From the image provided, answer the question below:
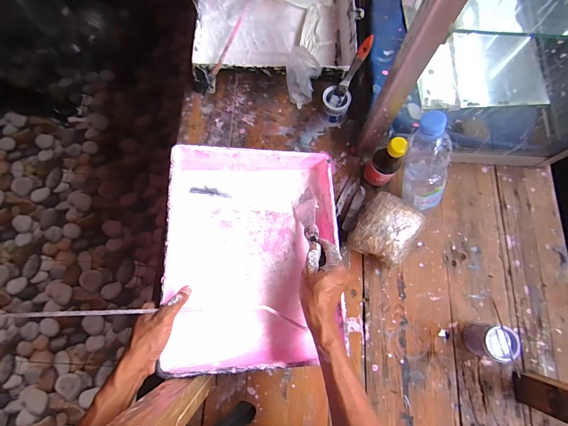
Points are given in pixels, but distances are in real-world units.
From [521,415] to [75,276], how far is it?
4.953 feet

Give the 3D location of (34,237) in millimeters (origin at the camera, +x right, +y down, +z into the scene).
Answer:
(-1107, 107, 1333)

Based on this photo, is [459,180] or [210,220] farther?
[459,180]

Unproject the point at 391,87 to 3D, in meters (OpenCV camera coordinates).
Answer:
(0.153, -0.179, 0.429)

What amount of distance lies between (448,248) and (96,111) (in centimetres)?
163.6

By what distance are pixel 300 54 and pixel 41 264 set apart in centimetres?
141.5

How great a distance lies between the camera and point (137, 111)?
149.0cm

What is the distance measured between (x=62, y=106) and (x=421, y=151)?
1.71 meters

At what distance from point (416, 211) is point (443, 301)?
178mm

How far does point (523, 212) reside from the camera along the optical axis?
0.60m

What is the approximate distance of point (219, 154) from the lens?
20.71 inches

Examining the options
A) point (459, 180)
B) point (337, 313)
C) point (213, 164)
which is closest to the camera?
point (337, 313)

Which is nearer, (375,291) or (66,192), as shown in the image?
(375,291)

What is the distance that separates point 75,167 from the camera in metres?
1.41

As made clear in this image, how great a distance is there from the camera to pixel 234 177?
1.936 ft

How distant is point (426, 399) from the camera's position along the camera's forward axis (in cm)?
52.1

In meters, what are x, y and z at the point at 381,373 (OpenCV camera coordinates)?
(0.172, 0.284, 0.531)

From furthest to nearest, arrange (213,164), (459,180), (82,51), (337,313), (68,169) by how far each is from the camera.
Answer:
(68,169), (82,51), (459,180), (213,164), (337,313)

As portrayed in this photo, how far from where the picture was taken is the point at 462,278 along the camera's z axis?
568 mm

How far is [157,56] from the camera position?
149.0 cm

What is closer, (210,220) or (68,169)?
(210,220)

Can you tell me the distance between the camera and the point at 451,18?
1.028 ft

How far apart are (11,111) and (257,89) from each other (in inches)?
60.71
